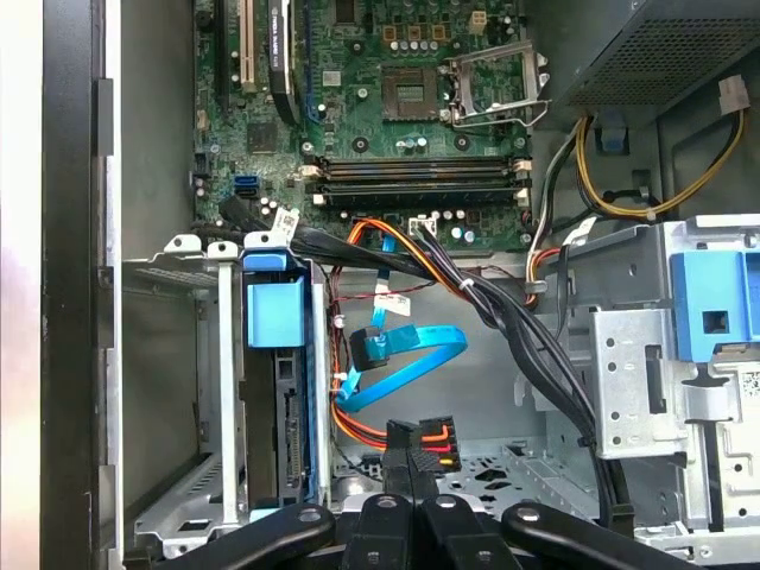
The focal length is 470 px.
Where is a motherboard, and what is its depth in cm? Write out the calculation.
Position in the image: (344, 112)
Endpoints: (196, 122), (528, 127)
Apparent span = √((528 − 196)² + (127 − 122)²) = 332 px
Real span ≈ 24.1 cm
Distance = focal length × real span ÷ apparent span = 470 × 24.1 ÷ 332 = 34.1 cm
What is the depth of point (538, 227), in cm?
34.0
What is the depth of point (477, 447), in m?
0.348
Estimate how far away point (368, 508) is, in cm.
11.2
